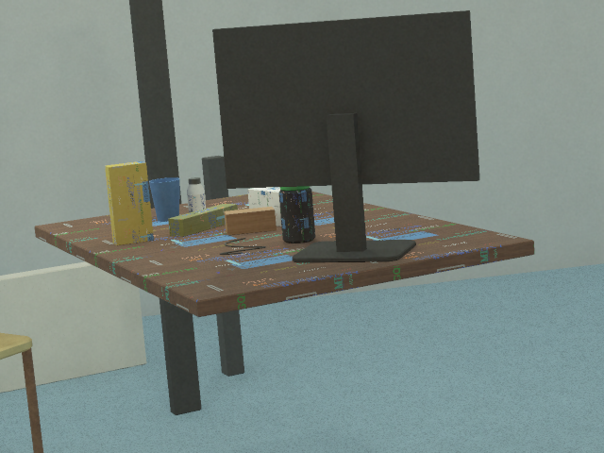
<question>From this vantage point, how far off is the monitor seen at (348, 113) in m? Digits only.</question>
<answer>2.65</answer>
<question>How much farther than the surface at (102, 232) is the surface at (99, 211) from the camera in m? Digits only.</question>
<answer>2.69</answer>
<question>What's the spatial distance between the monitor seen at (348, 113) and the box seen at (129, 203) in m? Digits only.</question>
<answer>0.62</answer>
